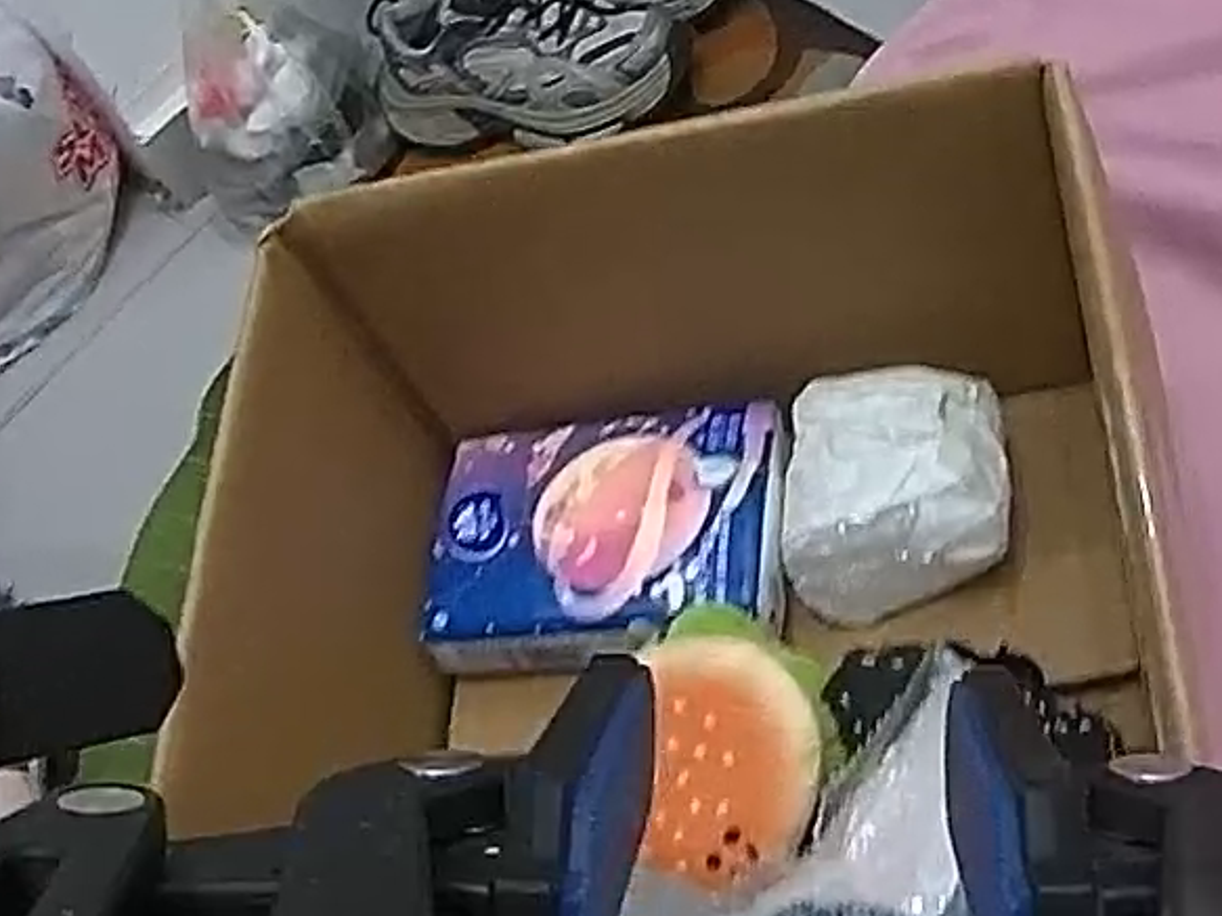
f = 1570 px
Would sliding the blue tissue pack leftward in the image start closing the horizontal gap to the white pouch?
no
If this picture were rotated 90 degrees clockwise, which of the blue tissue pack or the orange burger plush would be further left?
the orange burger plush
Say the white pouch is blown rightward. Does it drift toward the edge or the middle of the image?
the edge
